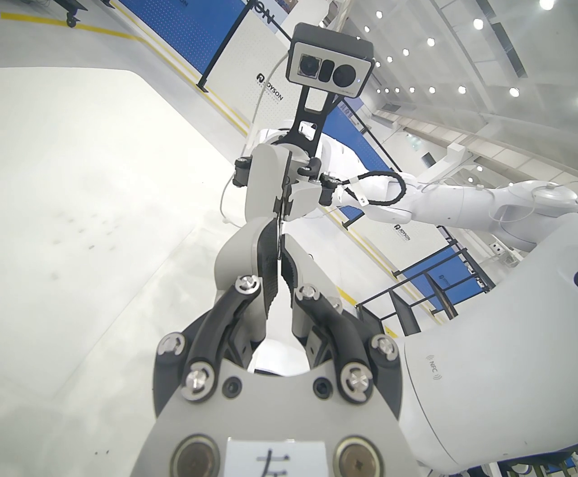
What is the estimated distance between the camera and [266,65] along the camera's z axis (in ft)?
8.495

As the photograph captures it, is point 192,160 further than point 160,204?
Yes

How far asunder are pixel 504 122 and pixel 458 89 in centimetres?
138.2

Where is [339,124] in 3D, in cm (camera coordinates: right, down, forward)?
(79.7, -156.3, 288.9)

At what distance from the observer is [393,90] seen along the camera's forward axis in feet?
21.464

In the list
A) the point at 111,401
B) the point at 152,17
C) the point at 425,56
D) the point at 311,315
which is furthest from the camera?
the point at 425,56

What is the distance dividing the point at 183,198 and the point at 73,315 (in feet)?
0.872

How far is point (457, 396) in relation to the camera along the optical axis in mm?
291

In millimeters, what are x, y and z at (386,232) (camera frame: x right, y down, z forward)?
(1994, -137, 4039)

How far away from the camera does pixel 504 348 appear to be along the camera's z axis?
0.279m

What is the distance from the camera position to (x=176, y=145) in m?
0.501

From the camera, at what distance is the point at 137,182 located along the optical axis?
0.357 m

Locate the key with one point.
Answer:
(281, 233)

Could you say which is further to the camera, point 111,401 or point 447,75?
point 447,75

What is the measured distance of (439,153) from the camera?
5.590m

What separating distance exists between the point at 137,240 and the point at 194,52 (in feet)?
11.188

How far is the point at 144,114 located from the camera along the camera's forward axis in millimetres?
473

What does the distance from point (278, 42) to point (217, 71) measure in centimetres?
84.6
